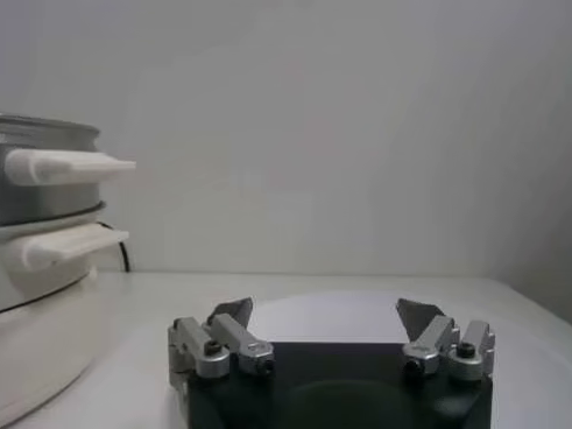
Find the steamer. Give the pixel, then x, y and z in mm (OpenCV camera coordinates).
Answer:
(1, 233), at (-187, 13, 261)

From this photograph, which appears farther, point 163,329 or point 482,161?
point 482,161

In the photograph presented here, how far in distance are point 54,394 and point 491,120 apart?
665 mm

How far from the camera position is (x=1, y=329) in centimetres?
26.8

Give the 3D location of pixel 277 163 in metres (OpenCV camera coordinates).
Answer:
(-0.012, -0.084, 0.637)

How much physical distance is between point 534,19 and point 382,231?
0.41 metres

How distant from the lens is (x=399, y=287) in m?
0.60

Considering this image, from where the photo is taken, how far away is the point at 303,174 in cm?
63.7

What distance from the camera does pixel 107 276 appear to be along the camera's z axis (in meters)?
0.66

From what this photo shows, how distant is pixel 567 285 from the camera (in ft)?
2.10

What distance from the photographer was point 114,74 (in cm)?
63.5

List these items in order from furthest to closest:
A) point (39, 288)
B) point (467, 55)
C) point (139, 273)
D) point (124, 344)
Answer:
point (139, 273) → point (467, 55) → point (124, 344) → point (39, 288)

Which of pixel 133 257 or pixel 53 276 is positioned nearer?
pixel 53 276

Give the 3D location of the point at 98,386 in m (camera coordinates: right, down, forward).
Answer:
(-0.161, 0.148, 0.336)

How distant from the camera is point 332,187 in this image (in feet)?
2.09

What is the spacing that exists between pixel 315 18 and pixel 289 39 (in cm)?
5.1

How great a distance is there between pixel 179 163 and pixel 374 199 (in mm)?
331

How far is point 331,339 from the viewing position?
41.7 cm
